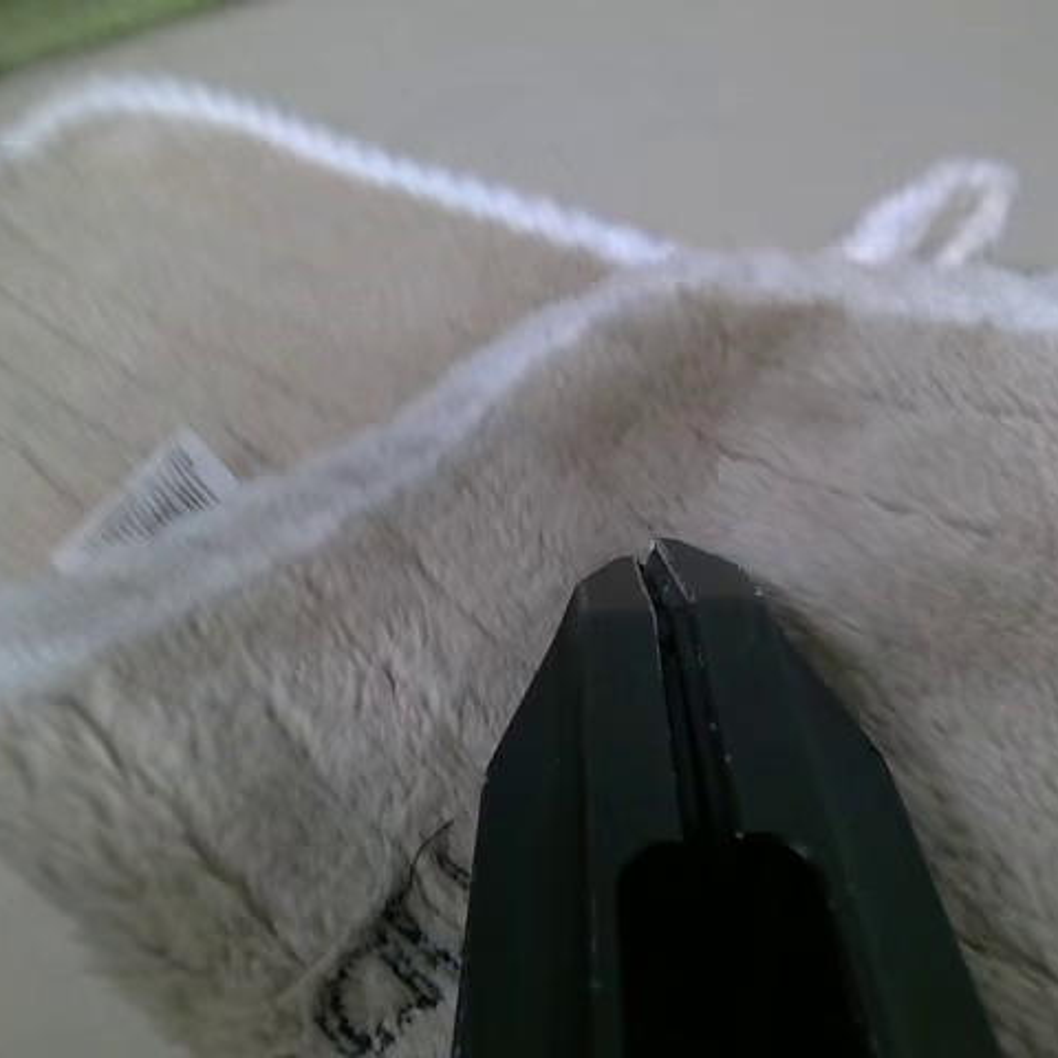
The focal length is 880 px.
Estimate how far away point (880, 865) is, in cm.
5.9
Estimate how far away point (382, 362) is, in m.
0.129
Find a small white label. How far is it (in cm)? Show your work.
Position in the image: (146, 492)
Endpoints: (65, 570), (215, 454)
Span in the image = sqrt((215 - 65)**2 + (570 - 454)**2) = 190 px
Physical span ~ 2.4 cm
Depth = focal length * physical span / span in the image = 880 * 2.4 / 190 = 11.1 cm
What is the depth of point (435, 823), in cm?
8.0
